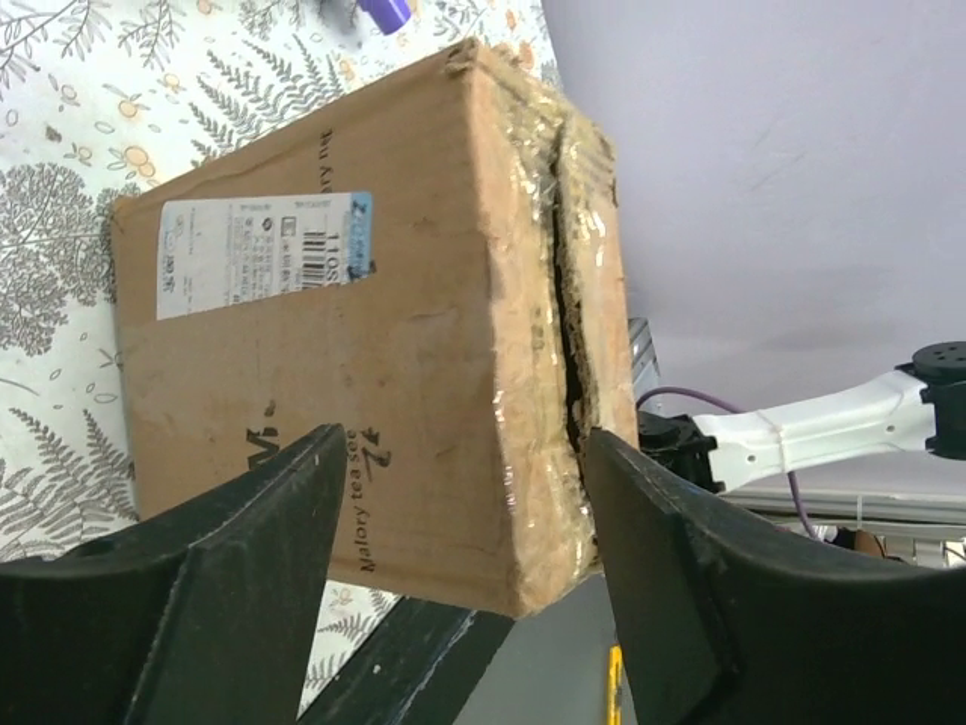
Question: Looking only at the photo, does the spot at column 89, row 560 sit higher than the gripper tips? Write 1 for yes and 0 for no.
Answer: 0

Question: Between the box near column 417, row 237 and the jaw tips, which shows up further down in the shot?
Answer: the jaw tips

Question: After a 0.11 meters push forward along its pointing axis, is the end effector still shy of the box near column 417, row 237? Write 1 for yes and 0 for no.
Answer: 0

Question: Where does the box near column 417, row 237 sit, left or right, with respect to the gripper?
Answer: left

